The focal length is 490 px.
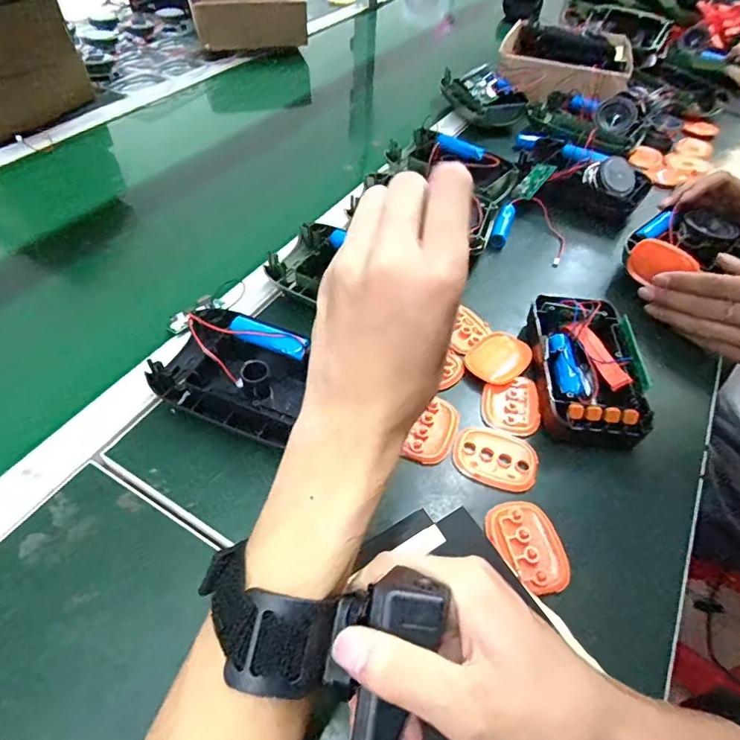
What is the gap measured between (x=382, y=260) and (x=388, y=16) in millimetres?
2143

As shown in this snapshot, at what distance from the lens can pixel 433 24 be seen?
1.785 m

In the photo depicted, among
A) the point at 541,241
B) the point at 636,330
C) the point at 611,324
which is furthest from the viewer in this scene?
the point at 541,241

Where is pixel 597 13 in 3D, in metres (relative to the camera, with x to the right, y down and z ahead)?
(0.482, -0.754, 1.032)

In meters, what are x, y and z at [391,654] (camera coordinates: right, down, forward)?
(0.009, 0.111, 0.191)

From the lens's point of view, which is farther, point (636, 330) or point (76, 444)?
point (636, 330)

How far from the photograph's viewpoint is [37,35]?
0.653 m

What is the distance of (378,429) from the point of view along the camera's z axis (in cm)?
21.8

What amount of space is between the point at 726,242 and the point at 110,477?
635 millimetres

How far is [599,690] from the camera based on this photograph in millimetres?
208

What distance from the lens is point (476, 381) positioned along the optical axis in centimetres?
42.3

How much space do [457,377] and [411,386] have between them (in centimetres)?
21.9

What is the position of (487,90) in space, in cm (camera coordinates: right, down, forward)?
(17.7, -41.9, 73.1)

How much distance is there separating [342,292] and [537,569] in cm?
23.1

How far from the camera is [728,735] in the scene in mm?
222

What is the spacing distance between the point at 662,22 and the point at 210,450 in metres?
1.198

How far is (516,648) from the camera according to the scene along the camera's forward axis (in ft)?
0.670

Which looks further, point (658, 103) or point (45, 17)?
point (658, 103)

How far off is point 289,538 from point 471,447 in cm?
20.8

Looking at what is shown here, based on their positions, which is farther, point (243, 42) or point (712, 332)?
point (243, 42)

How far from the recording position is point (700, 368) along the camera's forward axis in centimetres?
47.4

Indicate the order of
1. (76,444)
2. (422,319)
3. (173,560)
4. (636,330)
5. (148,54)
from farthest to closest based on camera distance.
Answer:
(148,54)
(636,330)
(76,444)
(173,560)
(422,319)

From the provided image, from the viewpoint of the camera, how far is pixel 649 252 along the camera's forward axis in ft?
1.584
